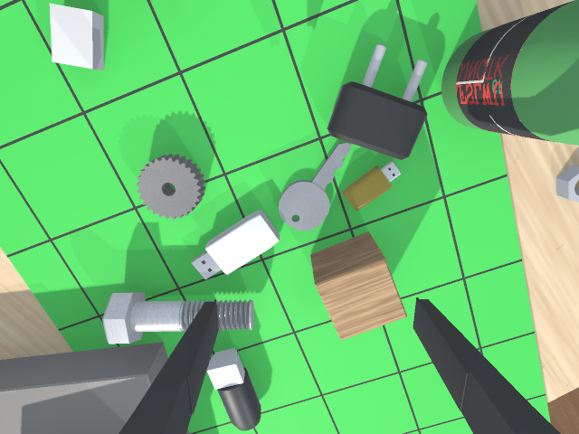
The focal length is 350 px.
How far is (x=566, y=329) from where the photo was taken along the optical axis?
20.7 centimetres

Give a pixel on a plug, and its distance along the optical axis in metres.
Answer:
(237, 245), 0.176 metres

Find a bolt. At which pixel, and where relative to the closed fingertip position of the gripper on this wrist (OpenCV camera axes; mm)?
[166, 316], offset (-72, 15, 50)

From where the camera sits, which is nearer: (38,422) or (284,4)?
(284,4)

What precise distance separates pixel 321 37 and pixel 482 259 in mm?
141

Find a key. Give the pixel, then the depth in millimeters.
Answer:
[311,193], 175 millimeters

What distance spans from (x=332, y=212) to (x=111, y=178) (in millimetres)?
112

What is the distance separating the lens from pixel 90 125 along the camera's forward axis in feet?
0.546

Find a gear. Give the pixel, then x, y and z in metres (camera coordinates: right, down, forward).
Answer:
(163, 191), at (-0.060, -0.012, 0.166)

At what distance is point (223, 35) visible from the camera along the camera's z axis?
0.155 m

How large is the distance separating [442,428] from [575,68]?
22.5 centimetres

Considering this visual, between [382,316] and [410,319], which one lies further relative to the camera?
[410,319]

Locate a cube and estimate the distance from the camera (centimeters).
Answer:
(356, 286), 15.8 centimeters

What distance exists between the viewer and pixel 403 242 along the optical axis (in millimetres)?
187

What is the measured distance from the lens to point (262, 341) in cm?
20.7

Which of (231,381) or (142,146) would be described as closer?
(142,146)

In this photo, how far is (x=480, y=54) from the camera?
132 mm

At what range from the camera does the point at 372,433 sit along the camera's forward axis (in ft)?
0.757

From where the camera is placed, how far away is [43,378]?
188mm

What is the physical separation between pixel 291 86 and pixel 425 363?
0.177 m

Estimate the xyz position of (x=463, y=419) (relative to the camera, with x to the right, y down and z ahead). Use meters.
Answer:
(0.113, 0.131, 0.228)

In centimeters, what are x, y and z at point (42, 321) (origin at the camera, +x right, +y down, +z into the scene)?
(-14.2, 6.0, 20.3)
